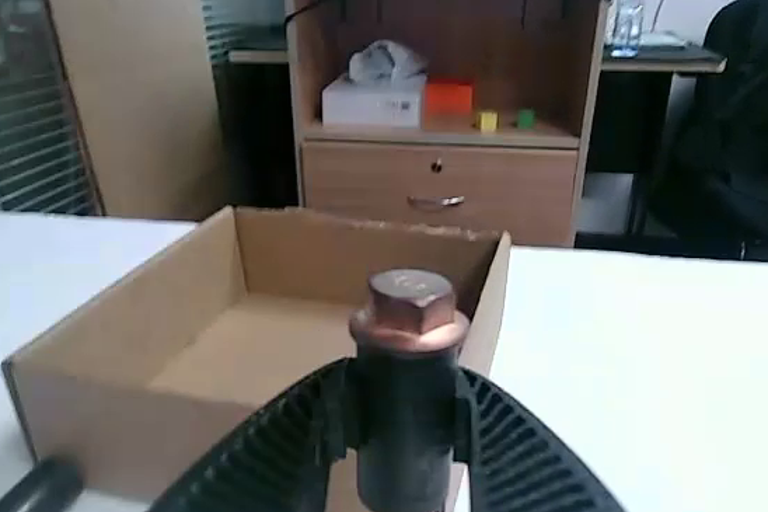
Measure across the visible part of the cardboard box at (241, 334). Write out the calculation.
True size: about 20.0 cm
Endpoints: (20, 418), (505, 234)
Size in pixels = sqrt((505 - 20)^2 + (418 - 234)^2) = 519 px
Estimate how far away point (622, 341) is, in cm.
30.0
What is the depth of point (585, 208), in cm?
151.0
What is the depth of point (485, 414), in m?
0.12
